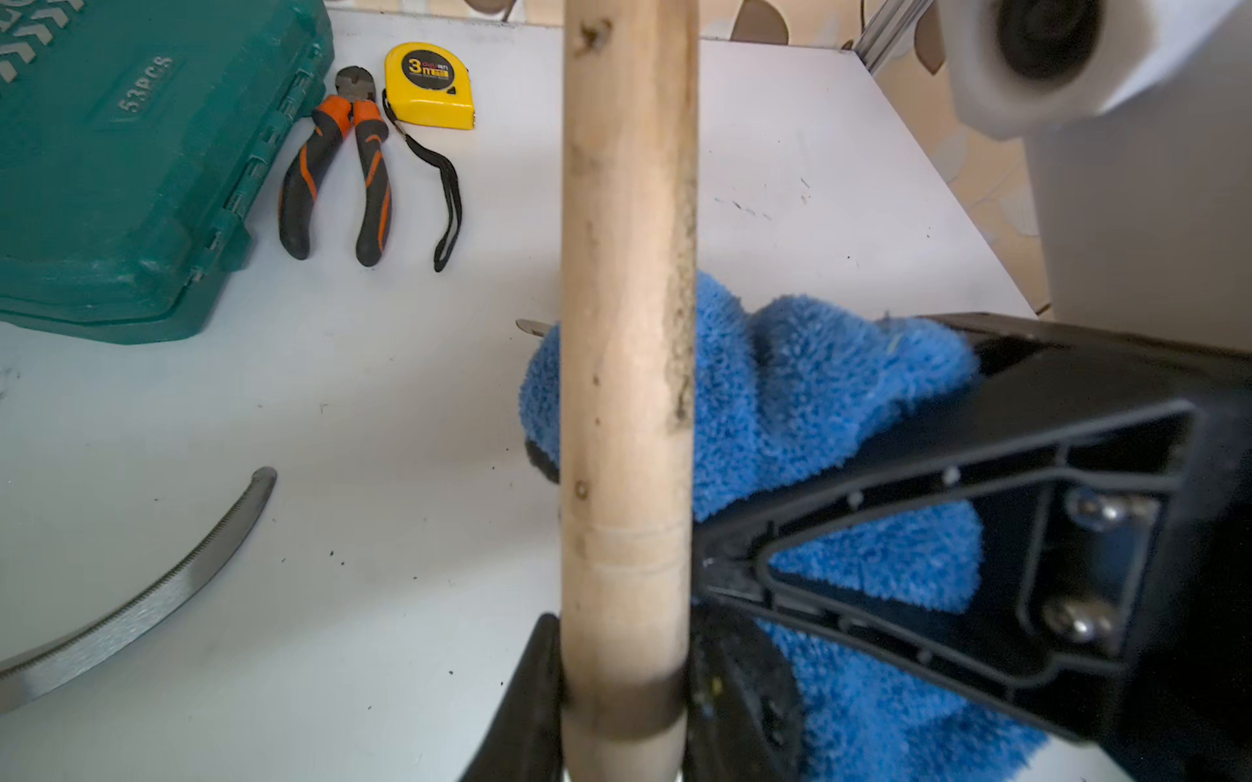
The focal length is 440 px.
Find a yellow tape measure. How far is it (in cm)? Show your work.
Pixel: (428, 77)
Endpoints: (386, 86), (470, 86)
Apparent size = 470 - 386 = 84 px
Real size ~ 5.5 cm
Distance from the camera = focal length * real size / apparent size = 440 * 5.5 / 84 = 28.8 cm
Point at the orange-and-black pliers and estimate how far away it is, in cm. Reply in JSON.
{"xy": [345, 109], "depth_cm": 28.8}
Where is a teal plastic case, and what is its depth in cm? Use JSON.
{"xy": [154, 96], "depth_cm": 21.1}
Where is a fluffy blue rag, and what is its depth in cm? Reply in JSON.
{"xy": [810, 376], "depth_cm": 8.1}
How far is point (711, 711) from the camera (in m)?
0.061
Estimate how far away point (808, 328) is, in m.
0.085
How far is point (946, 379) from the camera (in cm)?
8.5
